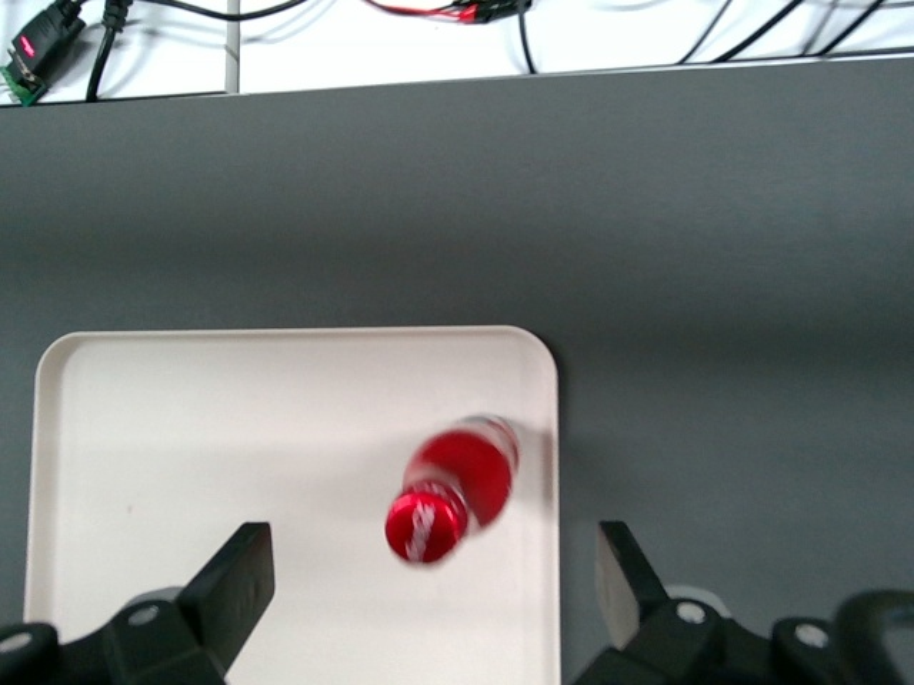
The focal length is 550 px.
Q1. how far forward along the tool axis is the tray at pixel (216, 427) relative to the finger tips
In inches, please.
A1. 9.1 inches

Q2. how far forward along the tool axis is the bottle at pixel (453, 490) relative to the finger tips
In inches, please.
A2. 1.8 inches

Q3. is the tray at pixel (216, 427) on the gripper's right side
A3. no

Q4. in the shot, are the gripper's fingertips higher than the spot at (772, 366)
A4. no

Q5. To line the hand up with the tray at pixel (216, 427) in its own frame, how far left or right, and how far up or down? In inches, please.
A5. 6.6 inches left / 1.5 inches down

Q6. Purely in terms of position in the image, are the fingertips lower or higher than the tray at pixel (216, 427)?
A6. lower

